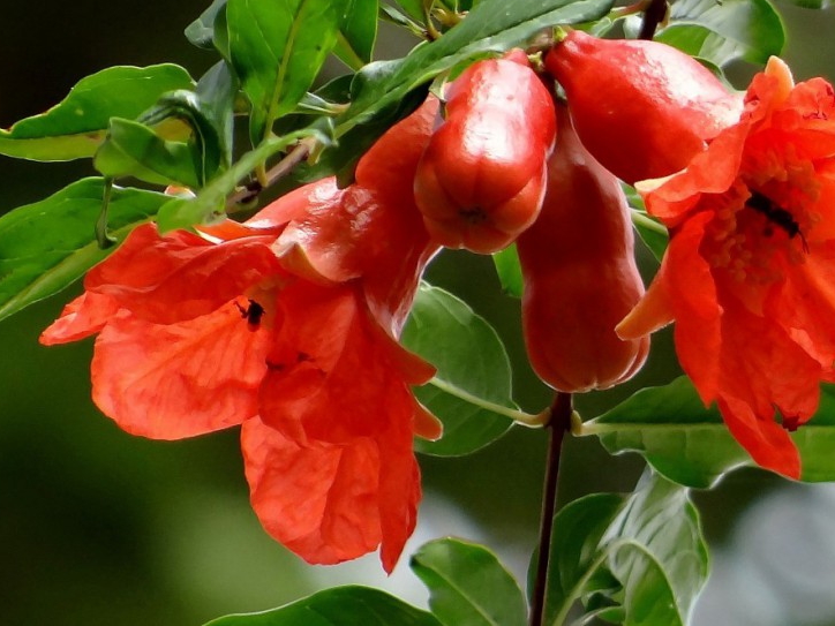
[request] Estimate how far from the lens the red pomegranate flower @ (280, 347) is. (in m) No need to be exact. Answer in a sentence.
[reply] The camera is separated from the red pomegranate flower @ (280, 347) by 0.22 metres.
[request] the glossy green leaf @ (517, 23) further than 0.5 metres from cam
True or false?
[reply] false
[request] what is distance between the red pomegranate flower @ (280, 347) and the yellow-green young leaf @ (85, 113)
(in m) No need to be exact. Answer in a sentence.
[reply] The distance from the red pomegranate flower @ (280, 347) to the yellow-green young leaf @ (85, 113) is 0.04 metres.
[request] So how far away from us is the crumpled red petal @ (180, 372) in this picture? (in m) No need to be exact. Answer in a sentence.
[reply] Measured from the camera, the crumpled red petal @ (180, 372) is 0.24 metres away.
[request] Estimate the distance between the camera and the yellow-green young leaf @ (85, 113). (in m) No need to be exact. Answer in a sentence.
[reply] The depth of the yellow-green young leaf @ (85, 113) is 0.23 metres.
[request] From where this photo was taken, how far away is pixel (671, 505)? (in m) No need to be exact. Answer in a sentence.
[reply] The depth of pixel (671, 505) is 0.29 metres.
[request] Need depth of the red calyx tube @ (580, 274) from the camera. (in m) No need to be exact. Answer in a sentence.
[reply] The red calyx tube @ (580, 274) has a depth from the camera of 0.23 metres.
